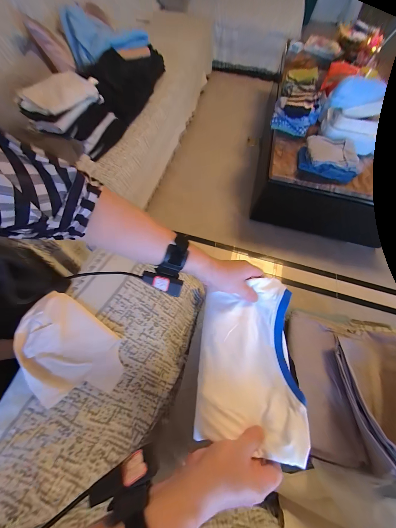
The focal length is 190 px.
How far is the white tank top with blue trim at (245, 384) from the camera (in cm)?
31.9
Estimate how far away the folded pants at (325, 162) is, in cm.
96.8
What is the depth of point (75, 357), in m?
0.443
